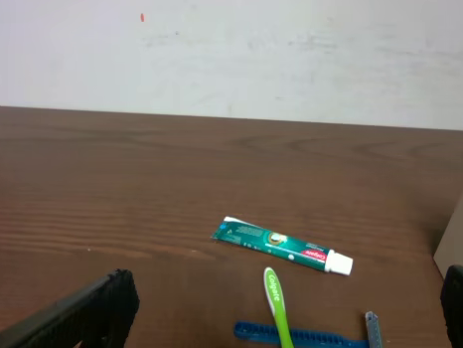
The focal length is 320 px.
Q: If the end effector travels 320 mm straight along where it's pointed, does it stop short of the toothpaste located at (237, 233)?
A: nope
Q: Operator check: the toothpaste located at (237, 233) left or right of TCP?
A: left
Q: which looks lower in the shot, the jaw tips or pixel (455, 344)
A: pixel (455, 344)
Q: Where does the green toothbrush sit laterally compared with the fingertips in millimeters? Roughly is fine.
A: 8 mm to the left
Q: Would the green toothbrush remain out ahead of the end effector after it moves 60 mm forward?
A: yep
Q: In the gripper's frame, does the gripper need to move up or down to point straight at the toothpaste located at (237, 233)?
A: down
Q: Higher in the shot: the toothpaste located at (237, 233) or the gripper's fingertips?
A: the toothpaste located at (237, 233)
